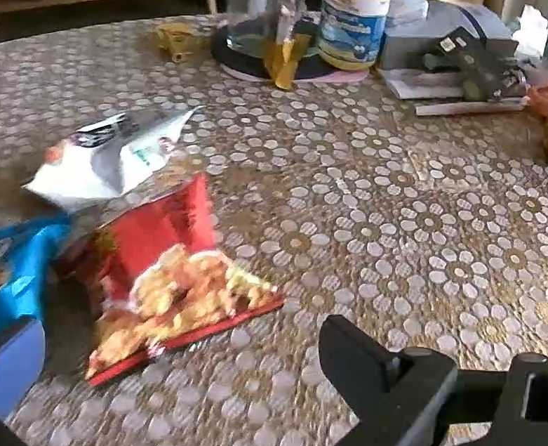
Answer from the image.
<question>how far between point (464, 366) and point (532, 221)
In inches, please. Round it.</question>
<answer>6 inches.</answer>
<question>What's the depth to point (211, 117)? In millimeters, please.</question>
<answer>425 millimeters.</answer>
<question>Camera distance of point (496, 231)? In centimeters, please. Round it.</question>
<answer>35 centimeters.</answer>
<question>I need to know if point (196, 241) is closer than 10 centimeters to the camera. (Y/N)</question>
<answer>N.</answer>
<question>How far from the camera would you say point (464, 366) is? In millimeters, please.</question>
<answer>276 millimeters.</answer>
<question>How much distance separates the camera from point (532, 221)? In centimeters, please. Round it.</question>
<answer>37 centimeters.</answer>
